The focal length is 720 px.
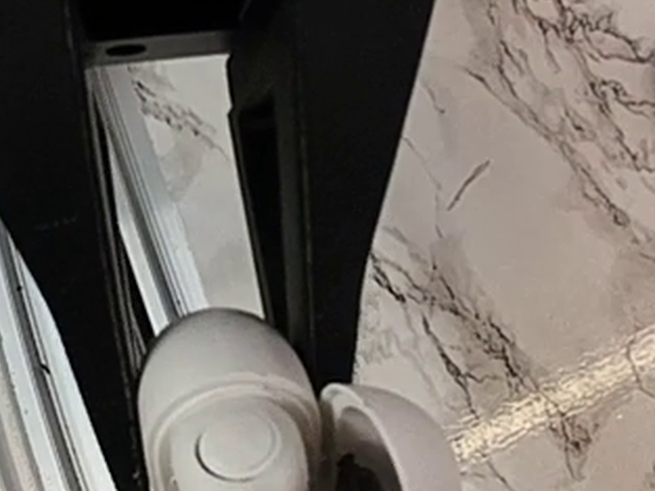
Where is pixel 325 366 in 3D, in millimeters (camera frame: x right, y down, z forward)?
(0, 17, 99)

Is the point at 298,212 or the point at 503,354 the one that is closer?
the point at 298,212

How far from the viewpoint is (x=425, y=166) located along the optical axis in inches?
12.17

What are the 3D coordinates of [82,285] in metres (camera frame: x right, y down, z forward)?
(-0.031, 0.005, 0.088)

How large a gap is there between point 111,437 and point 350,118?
0.180 feet

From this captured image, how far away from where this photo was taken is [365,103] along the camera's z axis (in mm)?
90

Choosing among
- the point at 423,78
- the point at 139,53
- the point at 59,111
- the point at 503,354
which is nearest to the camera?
the point at 59,111

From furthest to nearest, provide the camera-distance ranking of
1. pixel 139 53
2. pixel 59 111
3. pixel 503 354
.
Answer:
pixel 503 354 > pixel 139 53 > pixel 59 111

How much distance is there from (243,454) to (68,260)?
3.2 centimetres

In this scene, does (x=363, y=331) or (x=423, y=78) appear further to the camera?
(x=423, y=78)

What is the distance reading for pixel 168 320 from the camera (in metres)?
0.302

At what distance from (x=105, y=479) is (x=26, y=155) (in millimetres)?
240

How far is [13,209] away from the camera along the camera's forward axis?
8.2 centimetres

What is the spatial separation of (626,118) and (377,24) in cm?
25.7

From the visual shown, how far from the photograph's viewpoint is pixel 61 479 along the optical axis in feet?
0.939

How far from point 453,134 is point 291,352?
23.1 centimetres

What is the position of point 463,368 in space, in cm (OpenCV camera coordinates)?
(5.5, 5.0, 28.6)

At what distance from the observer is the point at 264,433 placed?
8.5cm

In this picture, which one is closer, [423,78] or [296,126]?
[296,126]

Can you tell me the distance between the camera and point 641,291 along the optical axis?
287mm

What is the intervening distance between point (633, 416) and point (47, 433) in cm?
24.5

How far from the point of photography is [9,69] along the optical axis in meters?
0.076

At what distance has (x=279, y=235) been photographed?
113mm
